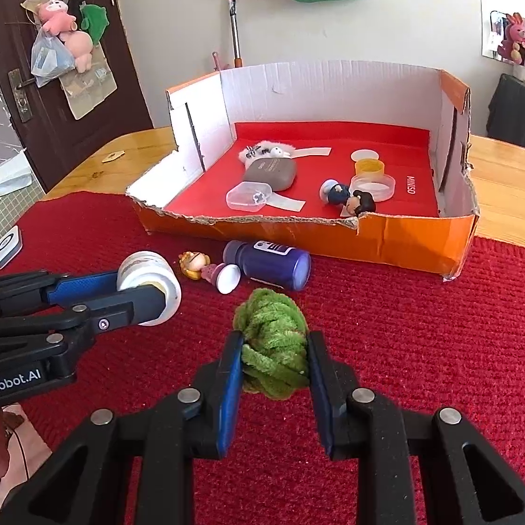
Query: Depth estimate for the green fuzzy ball at (272,345), please.
Result: about 10.4 cm
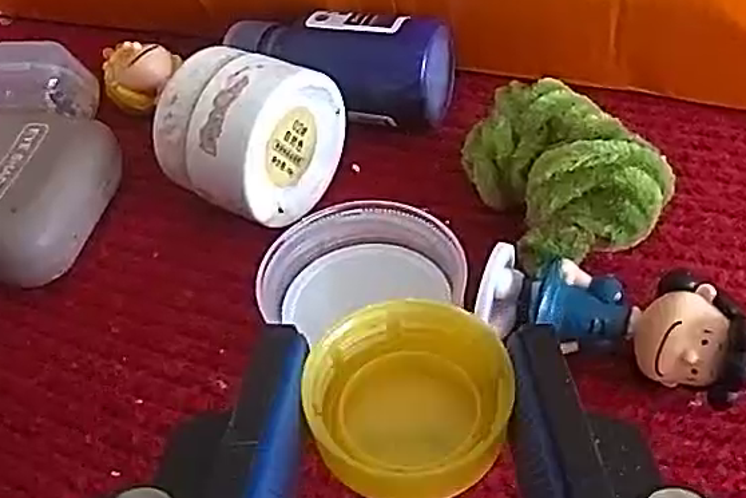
Query: Depth estimate for the grey case at (27,205), please.
Result: about 17.0 cm
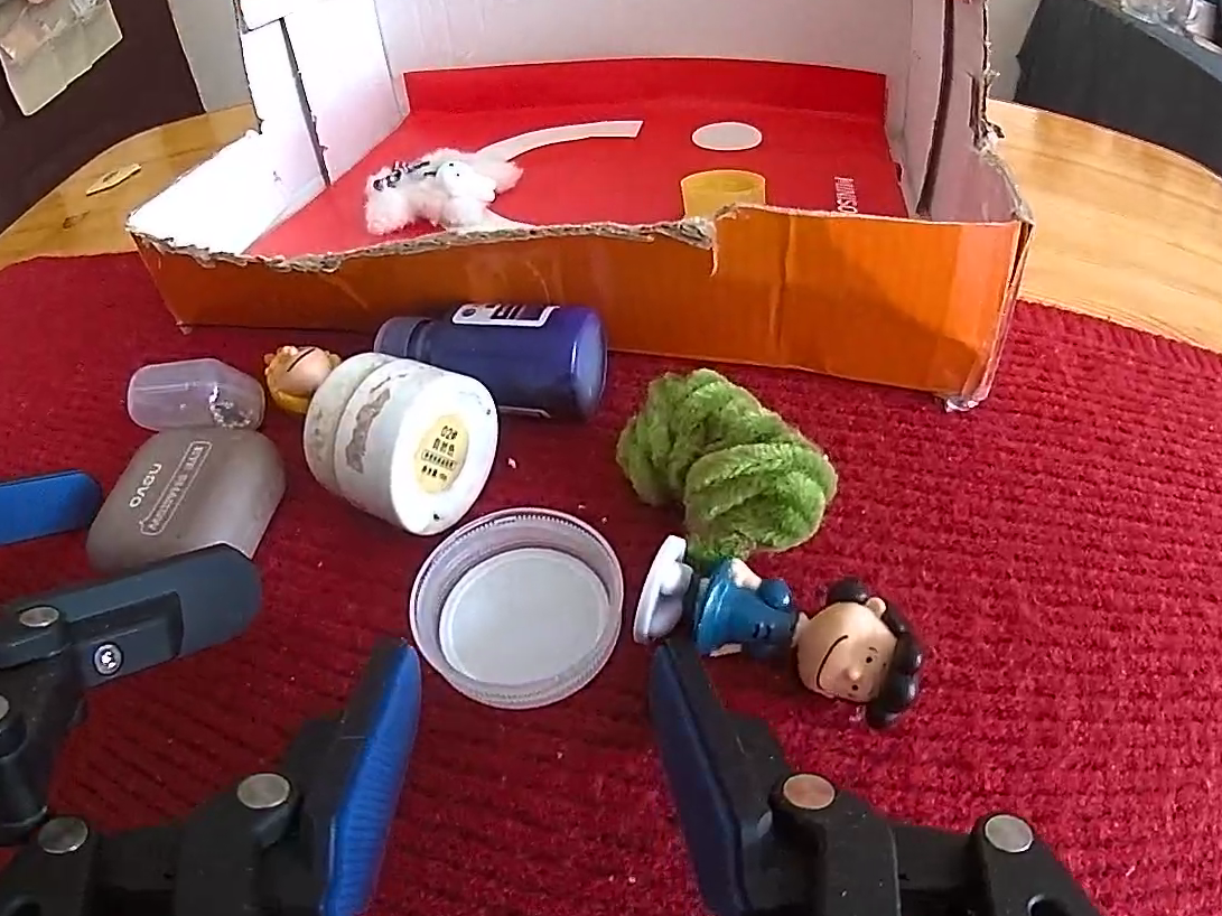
Query: Depth estimate for the cream jar at (400,441), please.
Result: about 13.4 cm
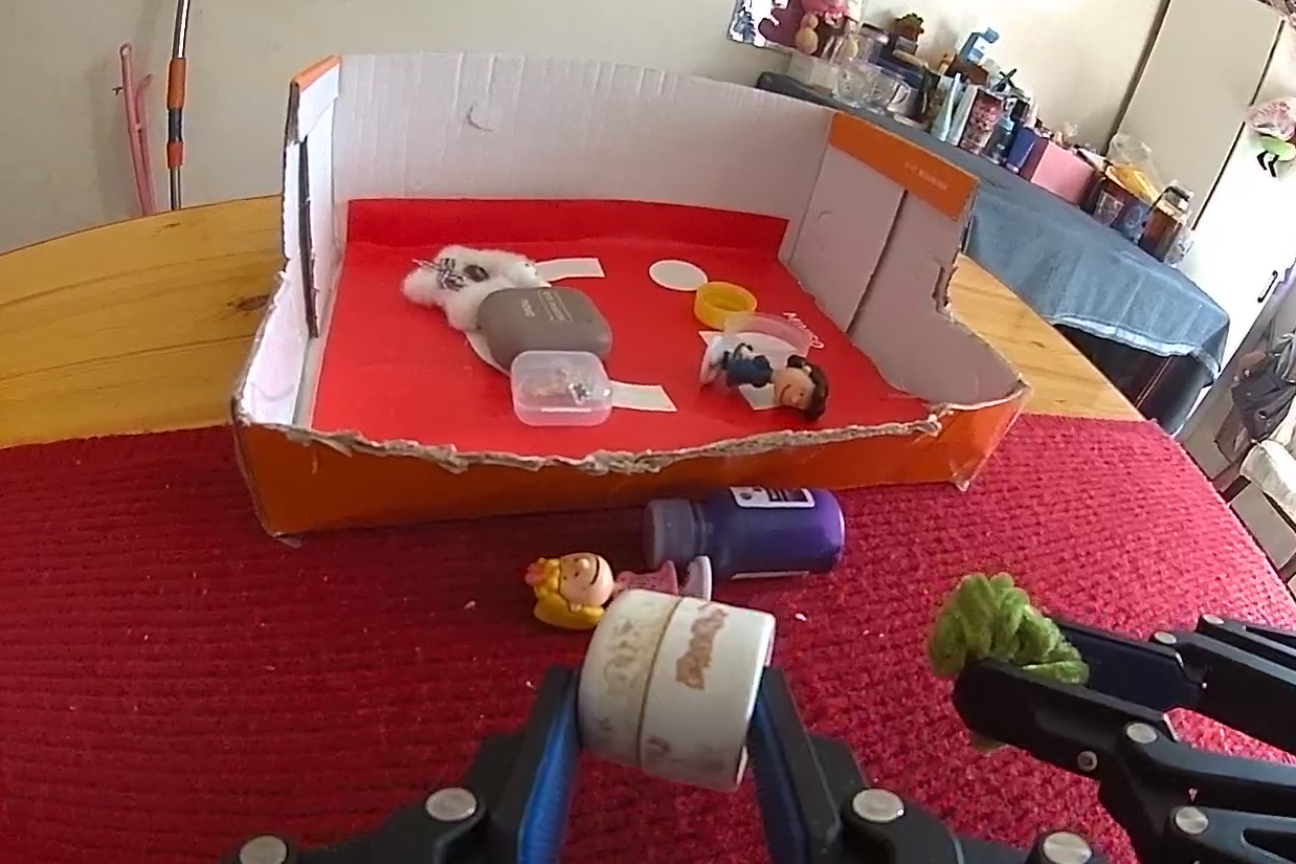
Query: Depth estimate for the small blonde doll at (577,589), please.
Result: about 16.4 cm
